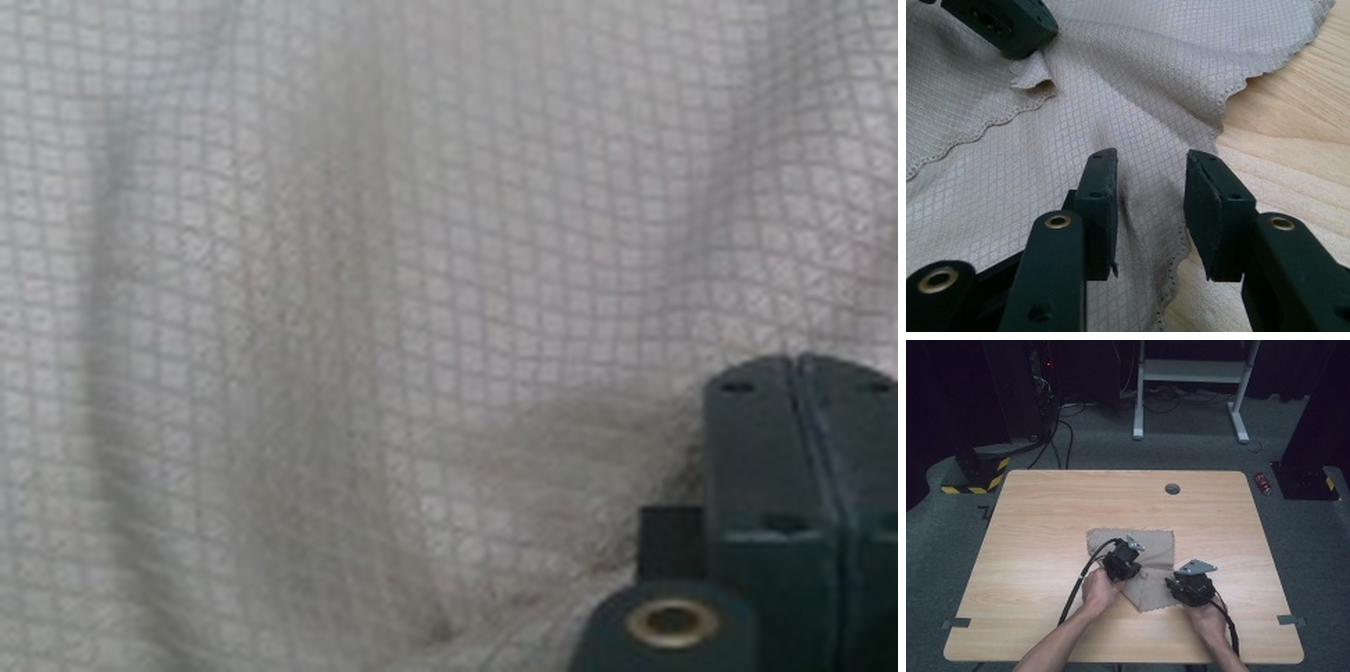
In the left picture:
Input: Let me know the depth of the cloth at [248, 237]. In centimetres, please.
Output: The depth is 12.9 cm.
Input: What is the distance between the camera and the point at [167, 483] (centimetres)?
Output: Depth: 12.1 cm.
Input: From the camera, how far is the point at [588, 57] (centimetres)?
Output: I'd say 13.1 cm.
Input: please estimate depth for the point at [123, 328]
In centimetres, please.
Output: Around 12.8 cm.
Input: the depth at the point at [53, 218] (centimetres)?
Output: 13.5 cm or so.
